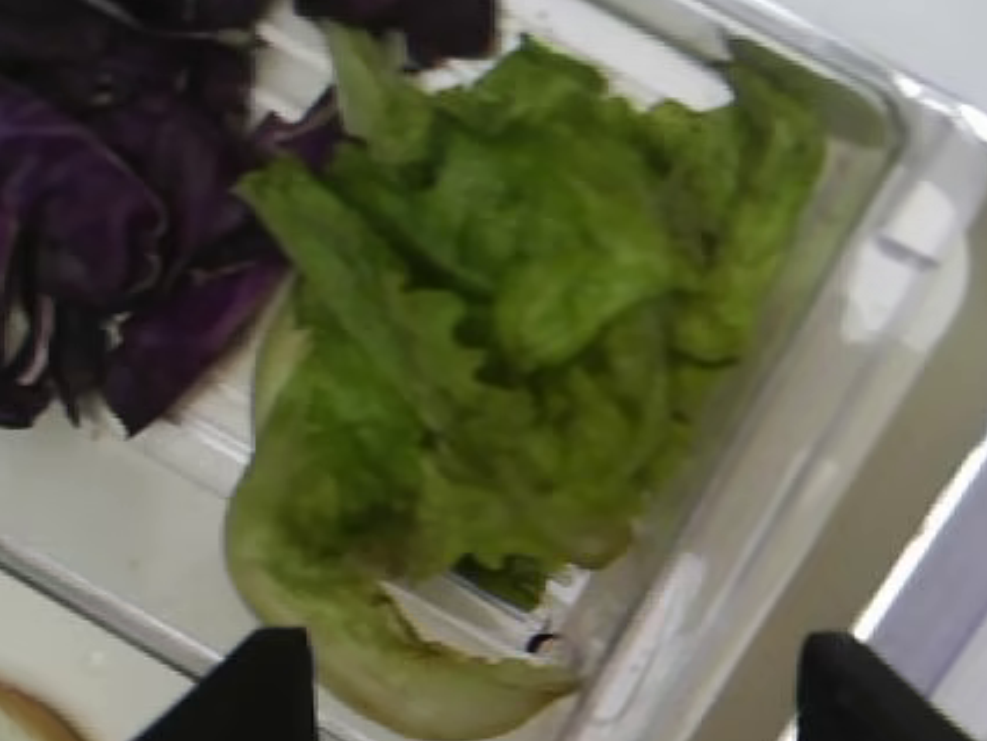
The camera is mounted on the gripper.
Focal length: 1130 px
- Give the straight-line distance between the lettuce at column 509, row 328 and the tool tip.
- 7.6 cm
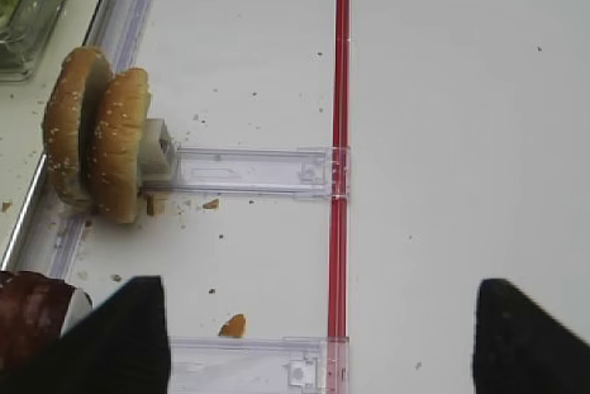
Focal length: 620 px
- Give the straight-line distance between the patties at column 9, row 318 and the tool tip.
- 22.1 cm
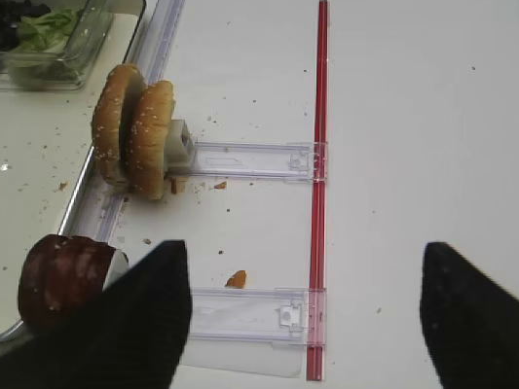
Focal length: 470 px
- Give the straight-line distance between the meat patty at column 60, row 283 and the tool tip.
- 22.1 cm
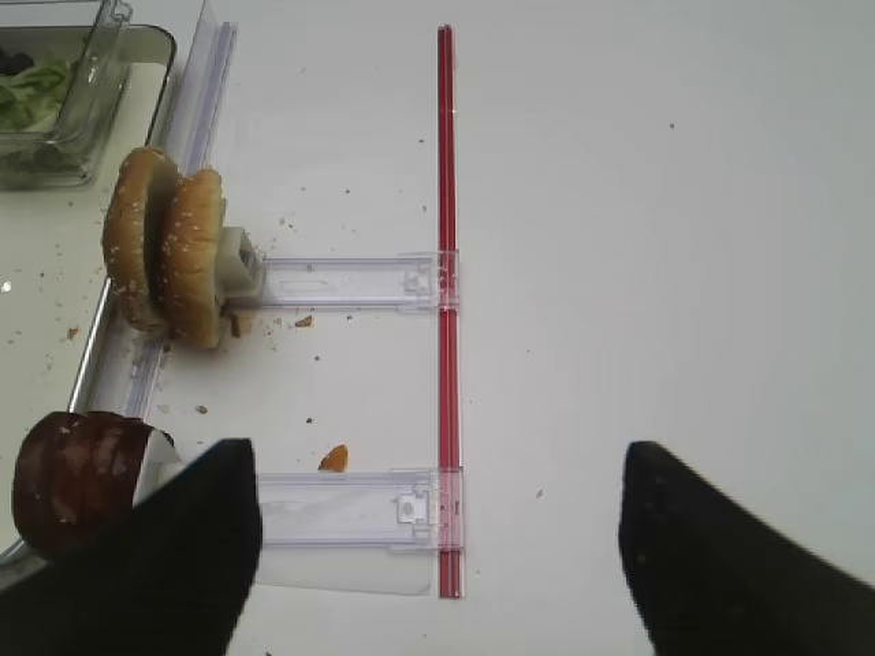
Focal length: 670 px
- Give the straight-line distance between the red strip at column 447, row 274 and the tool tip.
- 28.3 cm
